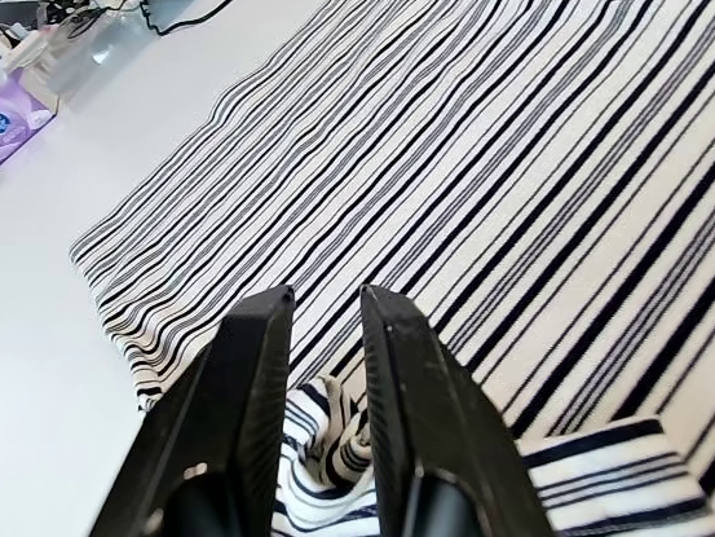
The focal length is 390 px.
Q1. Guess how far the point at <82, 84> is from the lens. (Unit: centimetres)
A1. About 54.8 cm.

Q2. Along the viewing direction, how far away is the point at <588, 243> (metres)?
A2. Maybe 0.146 m.

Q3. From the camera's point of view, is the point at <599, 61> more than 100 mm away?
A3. yes

